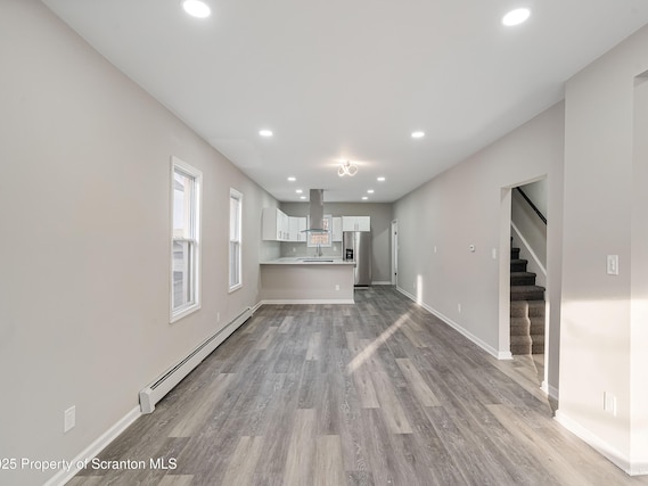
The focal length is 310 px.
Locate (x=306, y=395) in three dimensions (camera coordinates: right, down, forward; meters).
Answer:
(-0.14, 1.35, 2.73)

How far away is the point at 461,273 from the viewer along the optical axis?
4547mm

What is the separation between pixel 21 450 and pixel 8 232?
1037 millimetres

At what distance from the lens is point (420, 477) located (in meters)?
1.73

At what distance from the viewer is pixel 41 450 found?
65.4 inches

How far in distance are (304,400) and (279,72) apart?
8.57ft

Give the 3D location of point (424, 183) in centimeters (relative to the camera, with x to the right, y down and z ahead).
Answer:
(211, -124, 632)

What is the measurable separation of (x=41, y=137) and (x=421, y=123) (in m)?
2.94

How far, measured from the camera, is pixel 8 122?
1.50 metres

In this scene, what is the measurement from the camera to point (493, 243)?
3.63 meters

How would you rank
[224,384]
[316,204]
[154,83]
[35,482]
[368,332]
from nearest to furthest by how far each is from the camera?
[35,482] → [154,83] → [224,384] → [368,332] → [316,204]

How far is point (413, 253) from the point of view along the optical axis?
7.16 m

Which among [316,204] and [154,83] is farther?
[316,204]

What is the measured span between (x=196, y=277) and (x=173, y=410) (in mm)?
1470

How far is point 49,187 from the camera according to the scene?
1.71 metres

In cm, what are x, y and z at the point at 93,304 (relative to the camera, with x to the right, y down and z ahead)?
(-145, 39, 203)

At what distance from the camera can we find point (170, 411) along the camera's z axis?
8.28 ft

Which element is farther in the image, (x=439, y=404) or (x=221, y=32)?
(x=439, y=404)

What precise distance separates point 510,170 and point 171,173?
353cm

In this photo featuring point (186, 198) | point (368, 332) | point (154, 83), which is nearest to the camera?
point (154, 83)

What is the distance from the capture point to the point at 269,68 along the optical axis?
86.6 inches

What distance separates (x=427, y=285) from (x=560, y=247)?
12.1 feet
